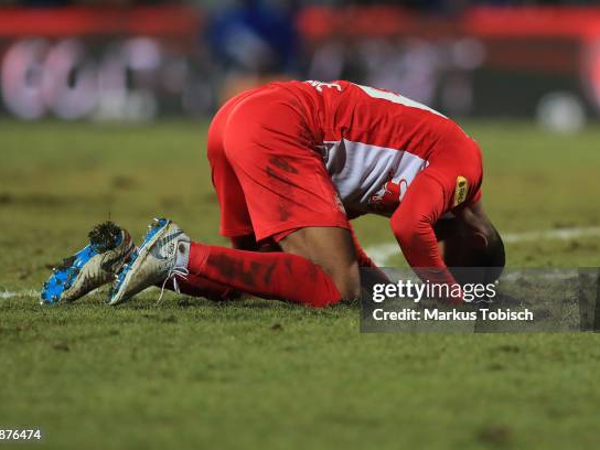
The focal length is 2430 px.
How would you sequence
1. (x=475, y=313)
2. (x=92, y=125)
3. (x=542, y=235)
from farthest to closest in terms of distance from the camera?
(x=92, y=125)
(x=542, y=235)
(x=475, y=313)

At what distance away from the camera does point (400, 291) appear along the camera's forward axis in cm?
1060

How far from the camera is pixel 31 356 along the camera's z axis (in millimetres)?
8359

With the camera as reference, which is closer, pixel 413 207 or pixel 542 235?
pixel 413 207

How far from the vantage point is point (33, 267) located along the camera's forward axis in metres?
13.3

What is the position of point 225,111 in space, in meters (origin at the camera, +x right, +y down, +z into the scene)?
(-0.33, -0.51, 10.86)

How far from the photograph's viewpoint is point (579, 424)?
6.86 m

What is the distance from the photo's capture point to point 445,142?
10.5 m

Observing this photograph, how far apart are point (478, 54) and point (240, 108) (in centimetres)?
3189

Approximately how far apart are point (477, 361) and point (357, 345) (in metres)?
0.58

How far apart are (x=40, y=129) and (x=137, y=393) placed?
32.5 meters

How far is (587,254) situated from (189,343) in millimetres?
5916

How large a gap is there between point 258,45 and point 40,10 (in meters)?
4.22

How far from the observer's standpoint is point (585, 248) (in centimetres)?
1487

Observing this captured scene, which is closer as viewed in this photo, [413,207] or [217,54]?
[413,207]

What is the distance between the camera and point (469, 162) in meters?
10.4

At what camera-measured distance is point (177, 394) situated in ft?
24.3

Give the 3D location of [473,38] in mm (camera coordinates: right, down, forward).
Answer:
(3021, -3251, 42189)

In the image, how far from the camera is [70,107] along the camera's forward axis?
43467mm

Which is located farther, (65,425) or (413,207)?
(413,207)

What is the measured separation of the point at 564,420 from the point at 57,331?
282cm

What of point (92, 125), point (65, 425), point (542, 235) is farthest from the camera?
point (92, 125)

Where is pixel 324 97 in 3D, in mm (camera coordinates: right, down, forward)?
(110, -563, 10727)
